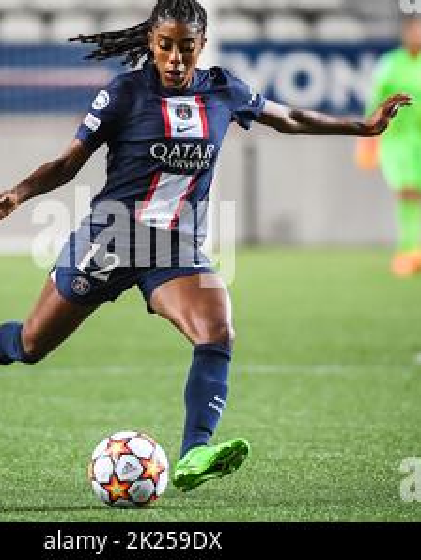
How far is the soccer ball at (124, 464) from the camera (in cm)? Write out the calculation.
Endpoints: (88, 468), (170, 468)
True size ≈ 28.6 cm
Apparent size = 170 - 88 = 82 px
Focal length ≈ 3620 px
Depth = focal length · true size / apparent size = 3620 · 28.6 / 82 = 1262.6 cm
